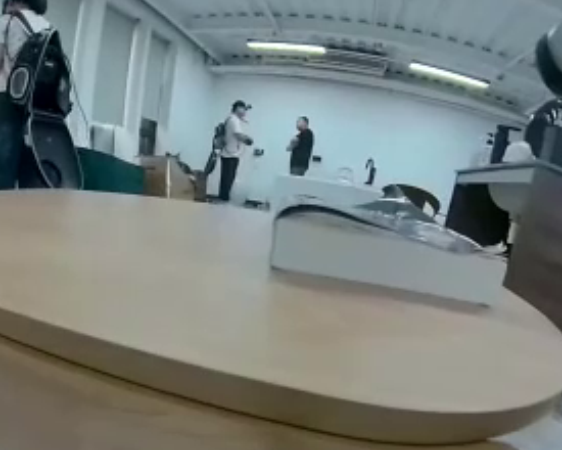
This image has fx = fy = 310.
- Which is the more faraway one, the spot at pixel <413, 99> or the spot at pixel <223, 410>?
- The spot at pixel <413, 99>.
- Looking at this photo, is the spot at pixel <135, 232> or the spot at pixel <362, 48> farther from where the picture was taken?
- The spot at pixel <362, 48>.
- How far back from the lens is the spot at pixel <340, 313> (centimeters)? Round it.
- 15 centimeters.
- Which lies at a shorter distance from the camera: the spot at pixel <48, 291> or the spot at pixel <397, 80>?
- The spot at pixel <48, 291>.
